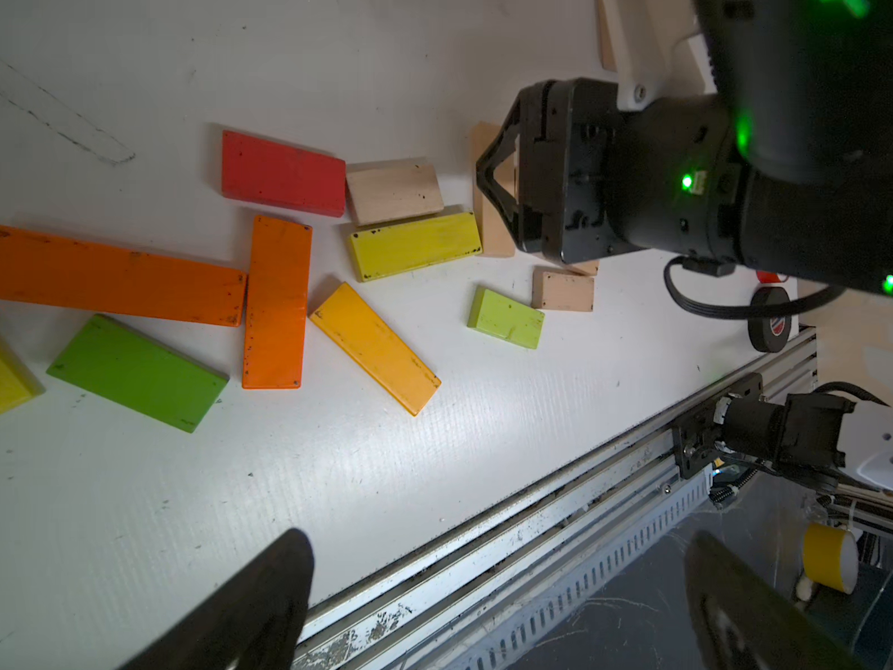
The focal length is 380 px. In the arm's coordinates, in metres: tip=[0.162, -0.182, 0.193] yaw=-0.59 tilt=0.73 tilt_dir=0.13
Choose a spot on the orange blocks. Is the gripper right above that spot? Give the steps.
Orange blocks: pixel (113, 275)
Going straight down, the gripper lands at: (343, 417)
Error right in the picture ≈ -0.103 m
Error up in the picture ≈ 0.077 m
Picture right, in the arm's axes = (cos(yaw), sin(yaw)) = (cos(-0.59), sin(-0.59)) = (0.831, -0.556)
Picture up, in the arm's axes = (-sin(yaw), cos(yaw)) = (0.556, 0.831)
Move = error right · picture right + error up · picture up = -0.103 · (0.831, -0.556) + 0.077 · (0.556, 0.831) = (-0.043, 0.121) m
New position = tip + move = (0.162, -0.182) + (-0.043, 0.121) = (0.119, -0.061) m
Length of the move = √((-0.043)² + 0.121²) = 0.128 m
Lined up (within 0.02 m)? 0.128 ≥ 0.02, so no
